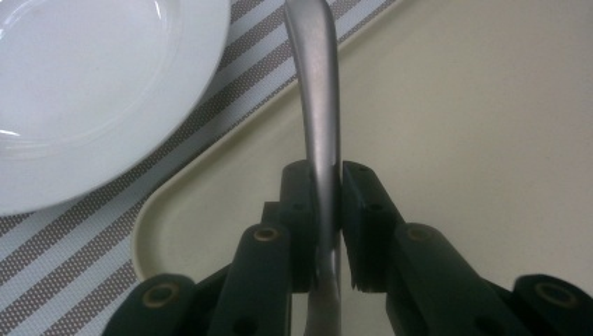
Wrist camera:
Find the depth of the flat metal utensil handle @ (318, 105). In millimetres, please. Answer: around 95 millimeters
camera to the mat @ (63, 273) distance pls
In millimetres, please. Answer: around 159 millimeters
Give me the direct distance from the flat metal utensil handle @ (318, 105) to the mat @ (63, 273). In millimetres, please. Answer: around 163 millimeters
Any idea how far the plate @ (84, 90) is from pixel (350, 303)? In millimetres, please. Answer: around 195 millimeters
